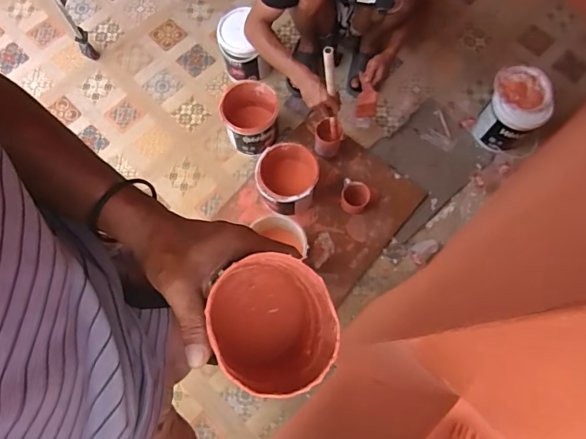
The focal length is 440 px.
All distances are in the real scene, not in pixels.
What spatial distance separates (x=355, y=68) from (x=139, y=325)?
133.8 centimetres

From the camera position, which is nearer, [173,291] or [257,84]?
[173,291]

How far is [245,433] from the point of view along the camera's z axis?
125.4 centimetres

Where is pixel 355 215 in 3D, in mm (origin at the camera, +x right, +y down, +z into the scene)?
(207, -14, 1449)

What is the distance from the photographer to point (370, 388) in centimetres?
127.6

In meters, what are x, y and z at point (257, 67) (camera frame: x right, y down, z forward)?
(-0.119, -0.518, 1.479)

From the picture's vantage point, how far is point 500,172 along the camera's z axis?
1435 millimetres

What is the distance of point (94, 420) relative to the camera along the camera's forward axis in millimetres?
329

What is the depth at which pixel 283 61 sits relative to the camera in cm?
121.2

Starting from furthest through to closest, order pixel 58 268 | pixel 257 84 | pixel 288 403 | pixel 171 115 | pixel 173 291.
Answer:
pixel 171 115 → pixel 257 84 → pixel 288 403 → pixel 173 291 → pixel 58 268

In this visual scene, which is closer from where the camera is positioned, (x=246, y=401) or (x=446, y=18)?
(x=246, y=401)

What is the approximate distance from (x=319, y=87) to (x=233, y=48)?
42.7 centimetres

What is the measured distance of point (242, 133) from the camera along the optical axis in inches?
53.93

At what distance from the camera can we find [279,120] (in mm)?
1510

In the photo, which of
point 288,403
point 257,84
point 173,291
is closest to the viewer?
point 173,291

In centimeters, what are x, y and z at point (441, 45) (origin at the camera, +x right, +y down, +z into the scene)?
(55.4, -65.2, 162.8)

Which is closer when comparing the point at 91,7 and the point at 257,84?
the point at 257,84

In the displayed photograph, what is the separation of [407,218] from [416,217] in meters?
0.031

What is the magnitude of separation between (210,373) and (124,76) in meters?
1.099

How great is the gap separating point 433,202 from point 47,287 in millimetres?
1357

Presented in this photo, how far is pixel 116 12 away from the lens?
5.449ft

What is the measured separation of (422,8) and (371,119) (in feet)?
1.651

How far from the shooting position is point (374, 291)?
1390 millimetres
